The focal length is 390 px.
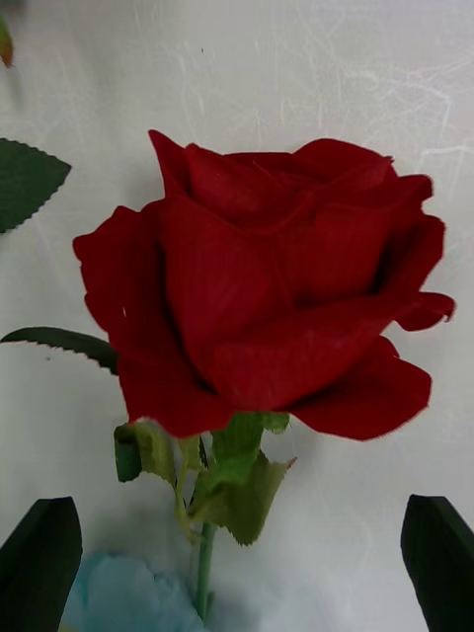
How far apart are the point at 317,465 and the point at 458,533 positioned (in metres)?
0.077

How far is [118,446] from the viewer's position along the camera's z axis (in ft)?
0.466

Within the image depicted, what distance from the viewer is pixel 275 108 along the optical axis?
113mm

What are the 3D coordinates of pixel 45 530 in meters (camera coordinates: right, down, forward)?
(-0.042, 0.048, 0.087)

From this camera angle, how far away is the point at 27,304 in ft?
0.446

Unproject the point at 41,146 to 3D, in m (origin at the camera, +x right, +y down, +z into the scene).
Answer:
(-0.058, -0.053, 0.118)

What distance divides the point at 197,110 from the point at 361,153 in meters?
0.050

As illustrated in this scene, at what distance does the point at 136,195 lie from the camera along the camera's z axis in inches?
4.82

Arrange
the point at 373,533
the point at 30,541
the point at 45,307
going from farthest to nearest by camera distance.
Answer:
the point at 373,533
the point at 45,307
the point at 30,541

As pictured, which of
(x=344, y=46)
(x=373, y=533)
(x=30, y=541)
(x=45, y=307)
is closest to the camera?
(x=30, y=541)

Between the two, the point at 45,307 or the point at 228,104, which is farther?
the point at 45,307

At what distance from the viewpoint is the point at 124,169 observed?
12.0 cm

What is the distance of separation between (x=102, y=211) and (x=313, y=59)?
7.7 centimetres

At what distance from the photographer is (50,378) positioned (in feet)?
0.478

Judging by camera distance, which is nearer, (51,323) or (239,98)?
(239,98)

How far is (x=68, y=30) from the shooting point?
0.355 feet

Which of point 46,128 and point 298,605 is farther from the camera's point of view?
point 298,605

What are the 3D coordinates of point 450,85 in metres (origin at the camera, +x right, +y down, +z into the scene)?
(0.063, -0.066, 0.110)

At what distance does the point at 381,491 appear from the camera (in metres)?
0.158

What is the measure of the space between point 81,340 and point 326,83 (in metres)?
0.115

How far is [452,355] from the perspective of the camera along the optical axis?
0.450ft

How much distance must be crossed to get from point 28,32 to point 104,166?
0.040m

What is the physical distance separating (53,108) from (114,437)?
0.117 meters
